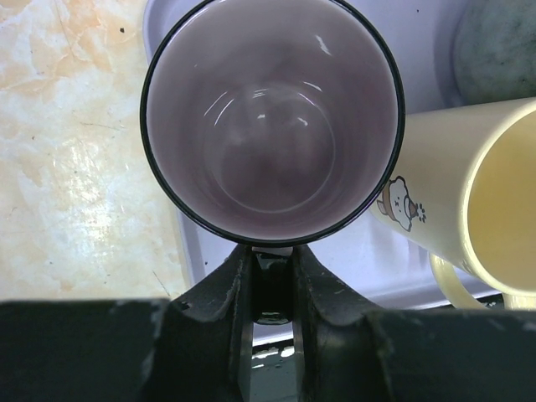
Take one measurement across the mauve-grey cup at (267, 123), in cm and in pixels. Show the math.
Real size ≈ 7.8 cm
Edges: (141, 123), (403, 123)
Size in the image = 403 − 141 = 262 px
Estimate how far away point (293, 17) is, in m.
0.104
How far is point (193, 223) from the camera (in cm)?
20.4
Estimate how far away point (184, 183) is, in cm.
10.9
